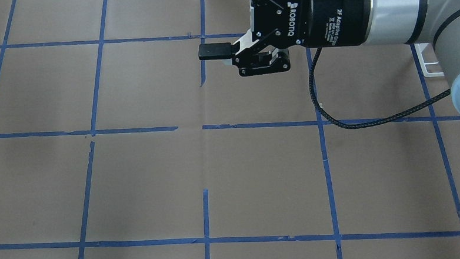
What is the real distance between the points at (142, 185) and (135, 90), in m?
0.227
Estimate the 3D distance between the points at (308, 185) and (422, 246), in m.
0.229
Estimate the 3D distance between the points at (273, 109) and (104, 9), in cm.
49.8
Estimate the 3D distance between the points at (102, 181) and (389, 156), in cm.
58.7
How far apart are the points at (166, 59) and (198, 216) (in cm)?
37.7
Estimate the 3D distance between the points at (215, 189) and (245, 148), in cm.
10.9
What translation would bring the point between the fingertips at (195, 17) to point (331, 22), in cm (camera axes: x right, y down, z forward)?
13.1, 1.7, -4.5
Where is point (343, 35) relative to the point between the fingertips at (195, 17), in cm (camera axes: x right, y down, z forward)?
14.6, 2.8, -3.6
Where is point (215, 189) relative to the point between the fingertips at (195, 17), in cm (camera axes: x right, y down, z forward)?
4.0, 23.7, 38.8
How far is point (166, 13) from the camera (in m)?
1.020
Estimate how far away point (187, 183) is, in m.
0.835
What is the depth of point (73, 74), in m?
0.957
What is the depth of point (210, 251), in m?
0.774
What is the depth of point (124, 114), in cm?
90.7
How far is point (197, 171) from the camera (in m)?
0.844
